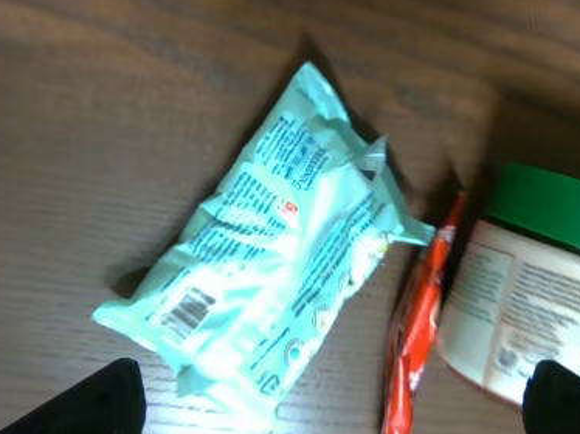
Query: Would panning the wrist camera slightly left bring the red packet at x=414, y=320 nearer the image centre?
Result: no
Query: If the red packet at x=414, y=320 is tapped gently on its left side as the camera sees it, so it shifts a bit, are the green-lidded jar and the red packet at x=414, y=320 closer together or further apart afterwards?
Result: closer together
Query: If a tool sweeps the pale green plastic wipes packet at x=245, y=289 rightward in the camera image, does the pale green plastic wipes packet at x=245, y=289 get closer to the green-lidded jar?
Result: yes
